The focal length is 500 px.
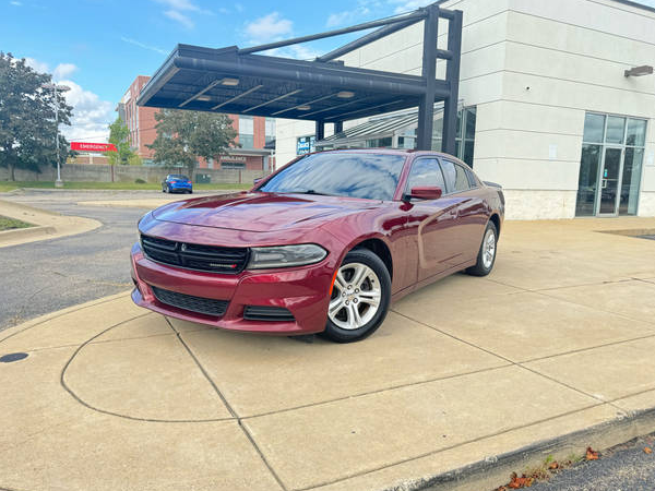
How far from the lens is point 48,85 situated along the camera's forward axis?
4588 centimetres

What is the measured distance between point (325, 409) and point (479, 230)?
394cm

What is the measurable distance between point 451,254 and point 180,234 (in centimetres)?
296

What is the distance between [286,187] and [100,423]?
114 inches

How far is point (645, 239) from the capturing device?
38.0 ft

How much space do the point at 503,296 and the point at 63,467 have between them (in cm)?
457

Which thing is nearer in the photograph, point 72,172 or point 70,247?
point 70,247

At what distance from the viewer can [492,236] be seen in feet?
22.0

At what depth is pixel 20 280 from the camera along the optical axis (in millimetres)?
6033

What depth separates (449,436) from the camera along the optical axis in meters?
2.51

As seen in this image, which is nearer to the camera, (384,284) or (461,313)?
(384,284)

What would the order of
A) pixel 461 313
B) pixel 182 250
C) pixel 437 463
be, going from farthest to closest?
pixel 461 313 → pixel 182 250 → pixel 437 463

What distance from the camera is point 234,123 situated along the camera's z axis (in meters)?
78.2

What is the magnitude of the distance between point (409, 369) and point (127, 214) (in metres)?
15.0

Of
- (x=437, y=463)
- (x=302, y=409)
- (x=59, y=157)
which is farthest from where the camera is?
(x=59, y=157)

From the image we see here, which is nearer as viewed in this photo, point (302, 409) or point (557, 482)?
point (557, 482)

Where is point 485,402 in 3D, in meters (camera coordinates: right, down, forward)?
(0.92, 0.91, 2.91)

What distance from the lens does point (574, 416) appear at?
2749mm

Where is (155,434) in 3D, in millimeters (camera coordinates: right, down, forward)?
(-867, 955, 2494)

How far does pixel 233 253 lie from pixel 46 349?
1632mm

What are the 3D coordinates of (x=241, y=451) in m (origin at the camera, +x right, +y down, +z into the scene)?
(-0.41, 0.98, 2.36)

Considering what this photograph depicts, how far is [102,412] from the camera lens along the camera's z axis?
2.70 meters

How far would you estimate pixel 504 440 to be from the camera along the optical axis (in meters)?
2.49
